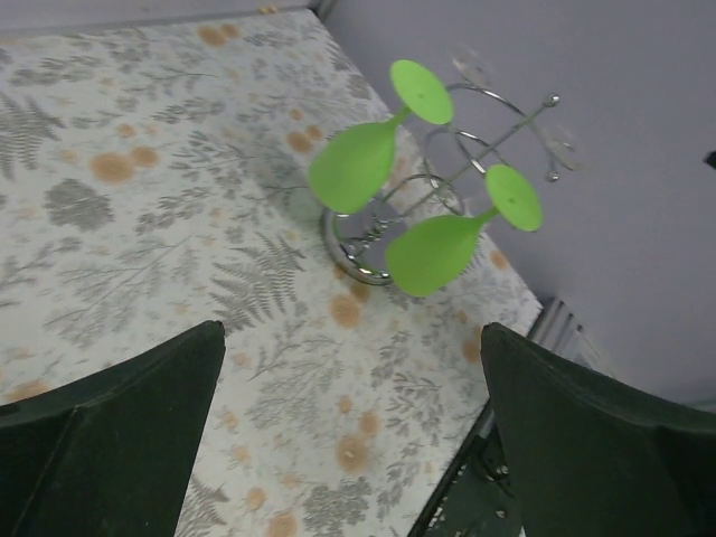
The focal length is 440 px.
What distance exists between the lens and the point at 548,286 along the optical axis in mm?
858

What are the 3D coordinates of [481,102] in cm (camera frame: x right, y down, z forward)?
(21.3, -30.3, 76.4)

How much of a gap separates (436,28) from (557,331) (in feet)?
1.92

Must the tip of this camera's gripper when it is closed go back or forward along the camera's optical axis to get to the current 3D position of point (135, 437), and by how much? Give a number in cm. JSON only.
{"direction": "back", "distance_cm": 5.8}

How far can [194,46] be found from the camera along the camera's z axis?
613mm

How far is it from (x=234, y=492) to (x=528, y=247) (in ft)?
2.17

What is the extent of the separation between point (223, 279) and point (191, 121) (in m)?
0.22

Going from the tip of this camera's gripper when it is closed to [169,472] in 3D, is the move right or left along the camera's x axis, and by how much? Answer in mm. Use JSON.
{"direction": "left", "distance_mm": 44}

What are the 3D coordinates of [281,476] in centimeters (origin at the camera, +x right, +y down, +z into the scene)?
(-8.0, 20.4, 43.7)

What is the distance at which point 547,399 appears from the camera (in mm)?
97

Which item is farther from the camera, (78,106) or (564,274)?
(564,274)

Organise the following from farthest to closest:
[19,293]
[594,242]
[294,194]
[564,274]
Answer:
[564,274]
[594,242]
[294,194]
[19,293]

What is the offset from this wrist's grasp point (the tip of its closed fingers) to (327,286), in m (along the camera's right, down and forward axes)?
(-0.040, -0.002, 0.417)

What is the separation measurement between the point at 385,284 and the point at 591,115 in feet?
1.39

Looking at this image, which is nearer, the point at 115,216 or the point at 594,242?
the point at 115,216

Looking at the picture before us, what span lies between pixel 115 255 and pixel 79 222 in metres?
0.05

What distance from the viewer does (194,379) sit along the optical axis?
0.12 metres

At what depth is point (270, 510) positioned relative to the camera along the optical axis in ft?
1.37

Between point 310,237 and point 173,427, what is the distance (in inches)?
19.00

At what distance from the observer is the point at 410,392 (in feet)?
1.86

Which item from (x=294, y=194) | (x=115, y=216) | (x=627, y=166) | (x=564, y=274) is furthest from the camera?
(x=564, y=274)

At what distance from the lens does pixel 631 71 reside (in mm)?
620

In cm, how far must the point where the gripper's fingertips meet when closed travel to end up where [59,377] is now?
34.6

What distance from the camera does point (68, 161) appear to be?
17.76 inches

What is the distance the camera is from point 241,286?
0.50 meters

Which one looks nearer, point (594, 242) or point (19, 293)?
point (19, 293)

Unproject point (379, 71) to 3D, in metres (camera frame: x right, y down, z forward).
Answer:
(0.037, -0.397, 0.846)
